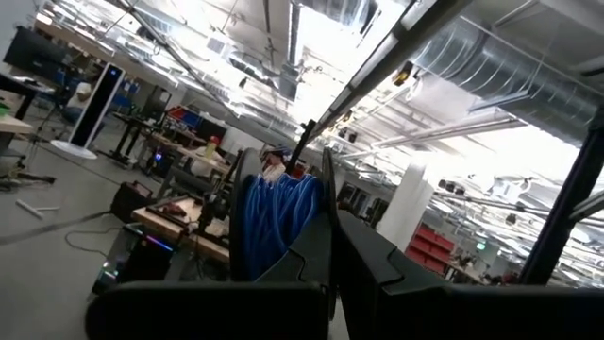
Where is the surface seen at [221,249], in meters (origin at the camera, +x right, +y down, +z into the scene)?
(-0.534, 0.500, 1.975)

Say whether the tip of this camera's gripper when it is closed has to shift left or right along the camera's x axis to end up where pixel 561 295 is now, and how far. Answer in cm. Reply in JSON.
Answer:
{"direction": "right", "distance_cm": 1.9}

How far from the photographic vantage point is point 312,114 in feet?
18.258

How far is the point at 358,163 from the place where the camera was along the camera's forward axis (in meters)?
5.744

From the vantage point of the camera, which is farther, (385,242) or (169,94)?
(169,94)

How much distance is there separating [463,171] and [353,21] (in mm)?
3786

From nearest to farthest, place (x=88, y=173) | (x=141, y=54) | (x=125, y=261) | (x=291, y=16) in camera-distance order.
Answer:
(x=125, y=261) < (x=291, y=16) < (x=88, y=173) < (x=141, y=54)

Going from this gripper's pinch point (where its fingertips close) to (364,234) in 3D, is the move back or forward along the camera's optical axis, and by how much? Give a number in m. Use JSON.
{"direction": "back", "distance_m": 0.026}

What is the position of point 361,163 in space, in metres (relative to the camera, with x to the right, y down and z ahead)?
(1.088, -0.163, 5.740)

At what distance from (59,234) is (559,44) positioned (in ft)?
14.215

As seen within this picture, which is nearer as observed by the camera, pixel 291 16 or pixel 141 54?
pixel 291 16

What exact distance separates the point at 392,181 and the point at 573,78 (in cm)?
351.6

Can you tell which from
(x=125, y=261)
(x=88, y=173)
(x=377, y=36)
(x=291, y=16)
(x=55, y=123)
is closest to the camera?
(x=125, y=261)

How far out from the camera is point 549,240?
57.0 cm

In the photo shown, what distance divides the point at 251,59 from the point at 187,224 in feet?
12.048

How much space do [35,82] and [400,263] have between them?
469.2 cm

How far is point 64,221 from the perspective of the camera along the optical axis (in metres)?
2.919

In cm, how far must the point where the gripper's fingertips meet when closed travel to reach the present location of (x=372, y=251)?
3.7

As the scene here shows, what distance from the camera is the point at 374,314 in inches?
2.57

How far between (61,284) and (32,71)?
106.00 inches

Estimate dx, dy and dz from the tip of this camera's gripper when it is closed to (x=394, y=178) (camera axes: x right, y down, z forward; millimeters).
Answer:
(1671, 101, 5594)

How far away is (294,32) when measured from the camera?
3341mm

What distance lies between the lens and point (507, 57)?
2.258 m

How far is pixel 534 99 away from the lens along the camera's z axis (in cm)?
237.4

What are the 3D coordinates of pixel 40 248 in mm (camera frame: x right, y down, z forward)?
(-2076, 600, 2377)

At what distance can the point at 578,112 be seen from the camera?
2409mm
